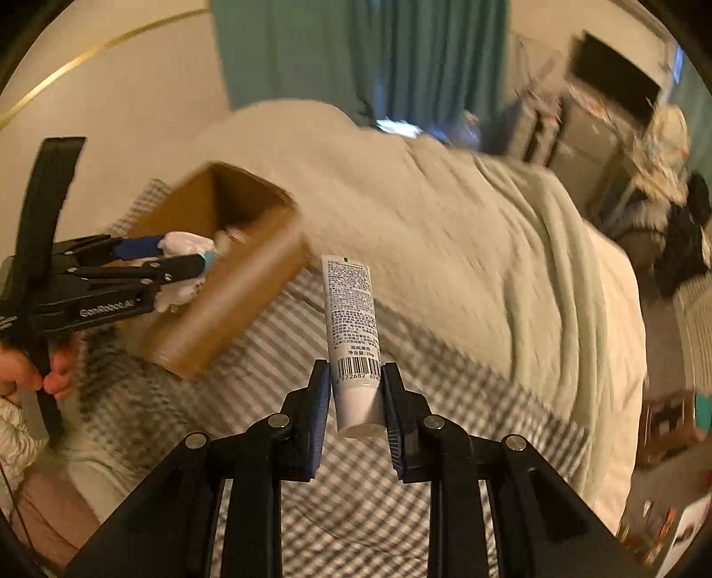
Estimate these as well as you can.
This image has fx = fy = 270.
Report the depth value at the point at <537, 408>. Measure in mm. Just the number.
333

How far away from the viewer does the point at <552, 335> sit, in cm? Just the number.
37.0

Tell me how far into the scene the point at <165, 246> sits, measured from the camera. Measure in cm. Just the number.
19.5

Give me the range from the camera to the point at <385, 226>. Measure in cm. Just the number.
50.1

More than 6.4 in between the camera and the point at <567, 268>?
yes

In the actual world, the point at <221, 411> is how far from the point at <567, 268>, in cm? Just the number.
62.4

